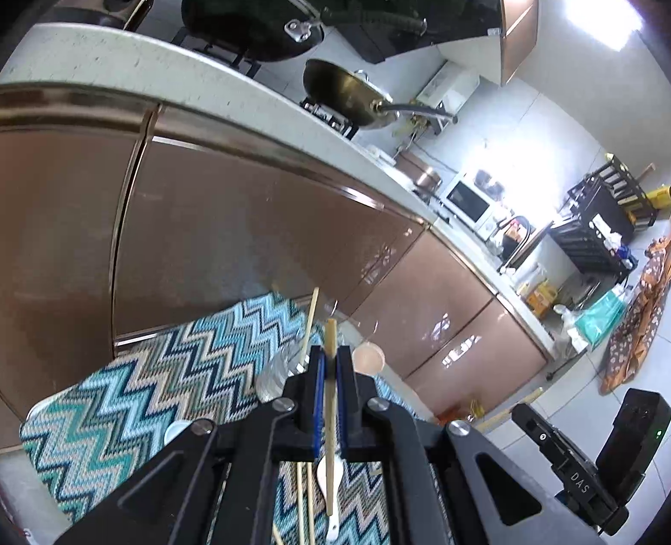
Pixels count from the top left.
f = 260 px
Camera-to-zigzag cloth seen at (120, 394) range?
205 mm
